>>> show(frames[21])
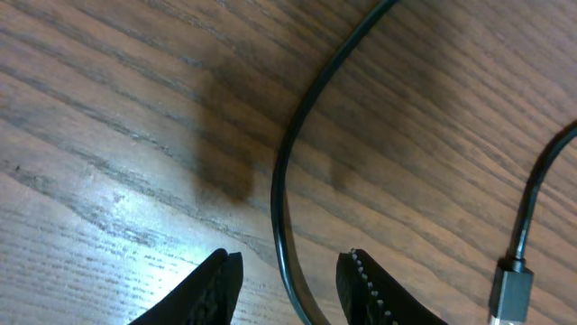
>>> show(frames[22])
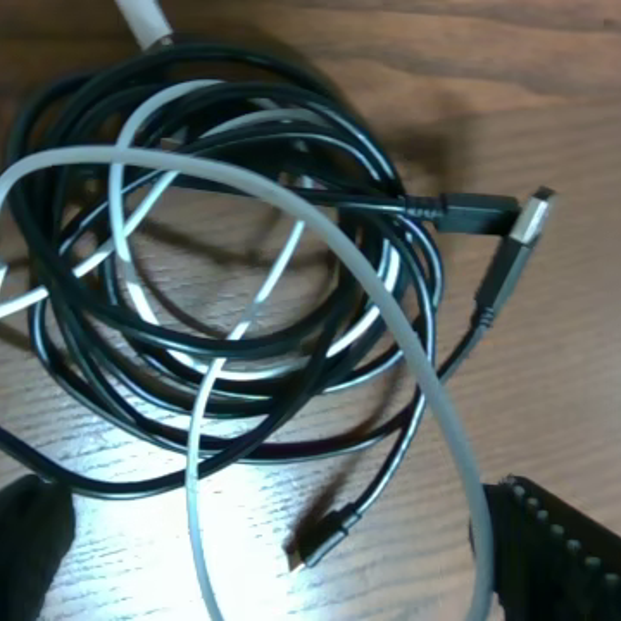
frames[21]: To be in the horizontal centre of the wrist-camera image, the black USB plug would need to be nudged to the left.
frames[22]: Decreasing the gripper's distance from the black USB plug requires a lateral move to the right.
